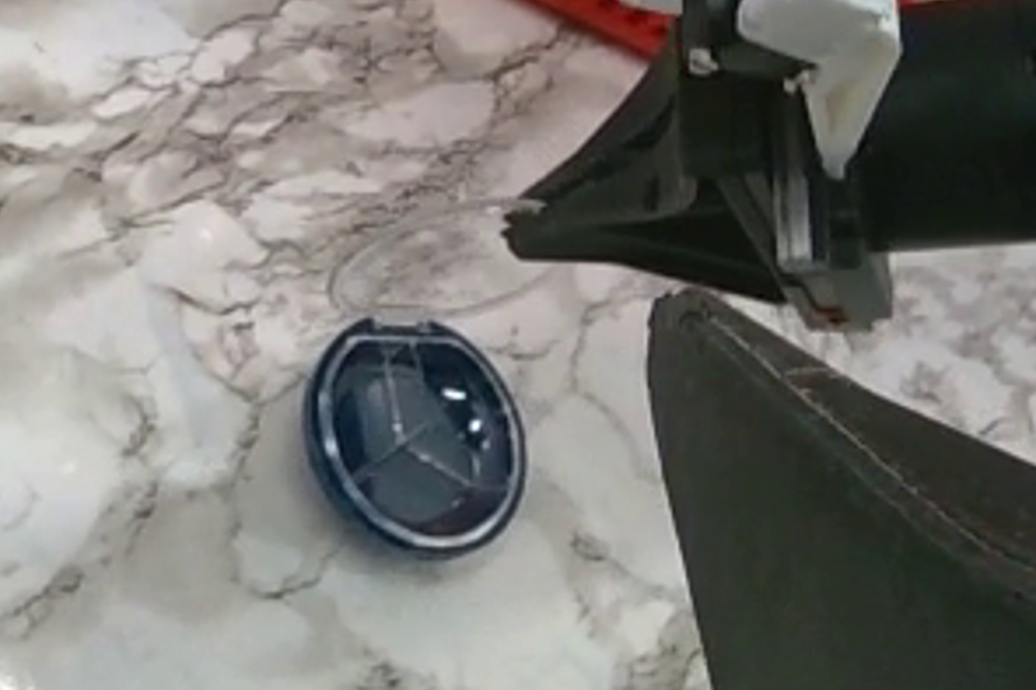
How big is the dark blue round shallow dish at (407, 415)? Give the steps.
Physical size ≈ 7.0 cm
Edge pixels: (414, 323), (414, 551)
Size in the image = 551 - 323 = 228 px
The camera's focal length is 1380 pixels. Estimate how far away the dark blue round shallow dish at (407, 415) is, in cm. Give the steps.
Depth = focal length * physical size / size in the image = 1380 * 7.0 / 228 = 42.4 cm
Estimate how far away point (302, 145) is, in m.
0.489
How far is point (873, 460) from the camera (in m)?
0.094
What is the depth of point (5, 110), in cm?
44.2
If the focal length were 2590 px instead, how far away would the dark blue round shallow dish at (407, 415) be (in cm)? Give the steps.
Depth = focal length * physical size / size in the image = 2590 * 7.0 / 228 = 79.5 cm
